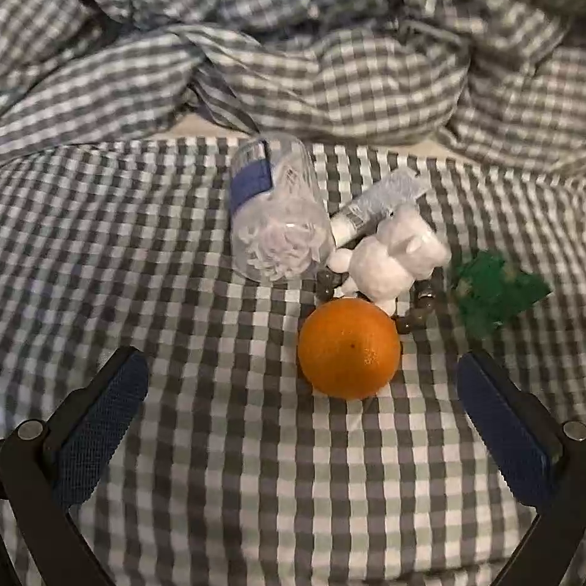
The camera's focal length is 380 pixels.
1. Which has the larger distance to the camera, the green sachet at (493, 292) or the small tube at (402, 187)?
the small tube
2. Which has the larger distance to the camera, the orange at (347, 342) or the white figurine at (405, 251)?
the white figurine
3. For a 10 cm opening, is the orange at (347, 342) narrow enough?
yep
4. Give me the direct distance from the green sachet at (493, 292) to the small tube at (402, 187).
12.3 cm
